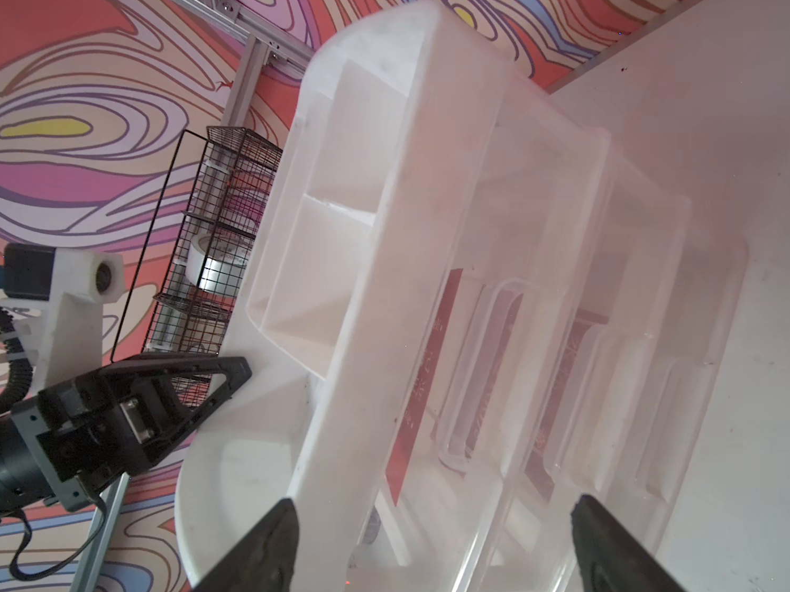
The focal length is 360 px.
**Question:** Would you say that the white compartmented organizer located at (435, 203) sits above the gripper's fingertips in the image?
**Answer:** Yes

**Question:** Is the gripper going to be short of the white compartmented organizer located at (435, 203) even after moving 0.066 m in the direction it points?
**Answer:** No

